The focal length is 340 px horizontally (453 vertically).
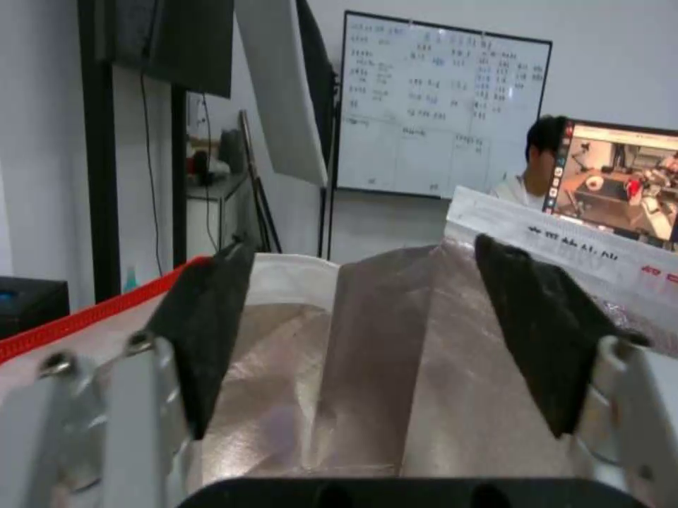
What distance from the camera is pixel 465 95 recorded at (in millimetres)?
2676

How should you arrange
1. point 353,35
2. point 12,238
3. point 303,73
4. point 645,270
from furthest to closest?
point 353,35, point 303,73, point 12,238, point 645,270

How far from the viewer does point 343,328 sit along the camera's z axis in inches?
11.11

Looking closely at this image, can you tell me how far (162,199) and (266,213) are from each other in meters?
1.514

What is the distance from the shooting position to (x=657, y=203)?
975 millimetres

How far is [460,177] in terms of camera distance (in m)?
2.780

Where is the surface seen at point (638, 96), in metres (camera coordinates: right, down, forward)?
(2.570, -1.001, 2.907)

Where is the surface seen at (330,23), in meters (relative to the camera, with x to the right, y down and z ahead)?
(-0.072, -1.331, 2.649)

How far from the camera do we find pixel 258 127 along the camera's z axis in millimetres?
2730

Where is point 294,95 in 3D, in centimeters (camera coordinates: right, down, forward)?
(-20.9, -53.3, 155.3)

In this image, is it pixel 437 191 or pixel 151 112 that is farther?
pixel 437 191

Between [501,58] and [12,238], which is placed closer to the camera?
[12,238]

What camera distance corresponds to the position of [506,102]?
2726mm

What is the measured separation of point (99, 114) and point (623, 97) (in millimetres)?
3748

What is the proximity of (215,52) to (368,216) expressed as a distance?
1868mm

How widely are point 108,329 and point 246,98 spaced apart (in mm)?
2722

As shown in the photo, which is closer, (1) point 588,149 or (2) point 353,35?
(1) point 588,149

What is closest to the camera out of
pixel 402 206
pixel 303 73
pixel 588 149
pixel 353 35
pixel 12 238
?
pixel 12 238

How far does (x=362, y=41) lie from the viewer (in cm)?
247.4

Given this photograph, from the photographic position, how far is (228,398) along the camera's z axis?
275 millimetres

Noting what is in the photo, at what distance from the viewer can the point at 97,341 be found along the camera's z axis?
17.8 centimetres

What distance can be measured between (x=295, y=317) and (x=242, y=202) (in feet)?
7.684

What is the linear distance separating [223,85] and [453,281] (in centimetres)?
129.7
